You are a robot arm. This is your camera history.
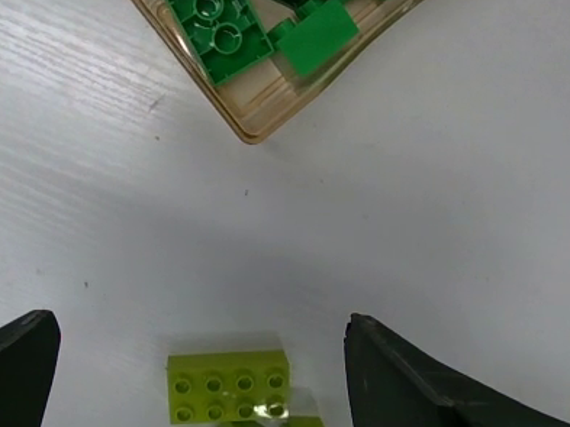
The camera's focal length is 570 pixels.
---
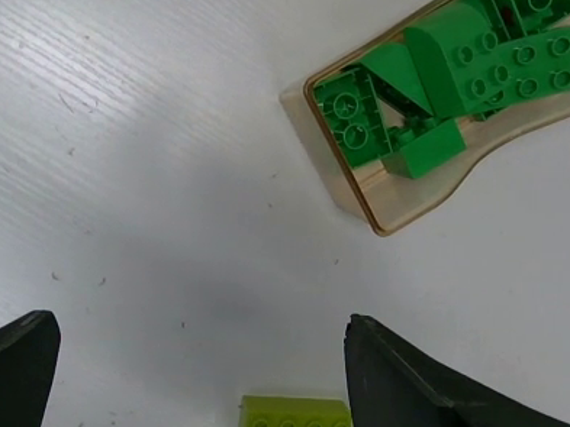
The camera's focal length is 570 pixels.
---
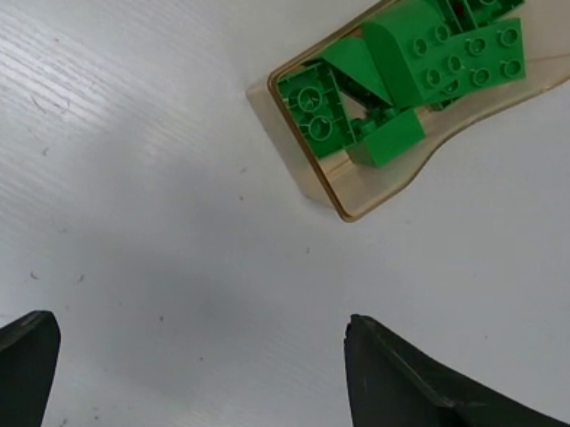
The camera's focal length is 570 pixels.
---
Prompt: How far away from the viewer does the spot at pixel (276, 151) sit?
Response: About 33.0 cm.

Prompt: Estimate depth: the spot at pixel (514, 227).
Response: It's 38.0 cm away.

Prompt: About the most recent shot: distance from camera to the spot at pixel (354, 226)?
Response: It's roughly 34.9 cm from the lens.

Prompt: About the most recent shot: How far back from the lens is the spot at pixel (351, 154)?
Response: 33.5 cm, roughly.

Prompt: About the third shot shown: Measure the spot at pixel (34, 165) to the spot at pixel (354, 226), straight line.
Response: About 18.6 cm.

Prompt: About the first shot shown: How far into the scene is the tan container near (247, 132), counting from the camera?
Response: 22.3 cm.

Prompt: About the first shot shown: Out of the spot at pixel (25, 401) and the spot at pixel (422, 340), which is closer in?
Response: That's the spot at pixel (25, 401).

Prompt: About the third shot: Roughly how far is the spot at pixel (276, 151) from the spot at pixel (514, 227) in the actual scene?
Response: Straight line: 16.4 cm.

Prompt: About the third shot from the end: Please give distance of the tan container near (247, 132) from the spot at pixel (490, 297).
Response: They're about 17.8 cm apart.

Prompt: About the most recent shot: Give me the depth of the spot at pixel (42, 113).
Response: Its depth is about 29.1 cm.

